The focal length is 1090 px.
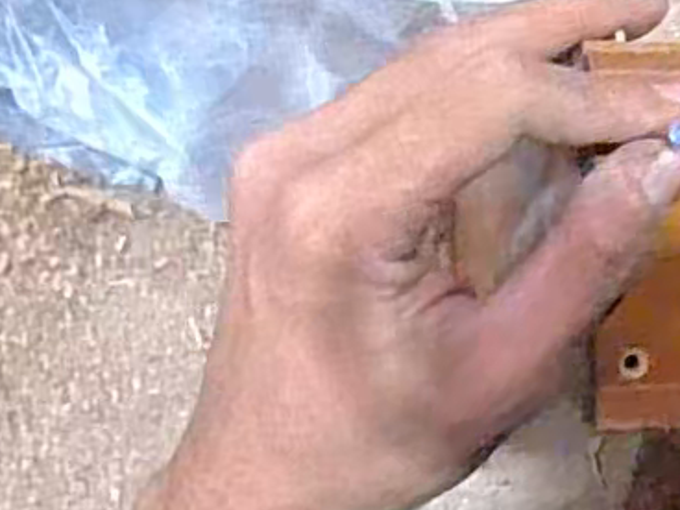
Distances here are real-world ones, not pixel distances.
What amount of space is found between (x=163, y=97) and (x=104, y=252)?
80 mm

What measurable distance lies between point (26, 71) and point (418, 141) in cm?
18.0

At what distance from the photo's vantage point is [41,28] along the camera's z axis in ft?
1.085

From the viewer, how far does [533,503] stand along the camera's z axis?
0.401 metres

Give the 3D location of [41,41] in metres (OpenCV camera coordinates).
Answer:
(-0.089, -0.065, 0.332)

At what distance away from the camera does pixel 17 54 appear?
1.114 feet

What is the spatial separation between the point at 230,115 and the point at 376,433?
15.6 centimetres

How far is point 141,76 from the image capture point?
13.23 inches

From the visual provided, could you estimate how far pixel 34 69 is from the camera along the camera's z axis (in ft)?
1.110

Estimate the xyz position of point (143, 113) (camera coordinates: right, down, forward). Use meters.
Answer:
(-0.060, -0.043, 0.335)

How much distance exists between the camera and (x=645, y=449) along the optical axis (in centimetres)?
40.3

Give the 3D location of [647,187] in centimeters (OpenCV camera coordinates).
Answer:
(6.2, -1.3, 21.3)

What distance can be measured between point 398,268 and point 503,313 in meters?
0.025

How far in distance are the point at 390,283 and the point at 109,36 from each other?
0.531ft

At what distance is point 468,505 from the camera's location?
1.309 feet

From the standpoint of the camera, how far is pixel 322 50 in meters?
0.353

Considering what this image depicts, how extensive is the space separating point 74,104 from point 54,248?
0.253 feet

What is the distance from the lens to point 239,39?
34.7 cm
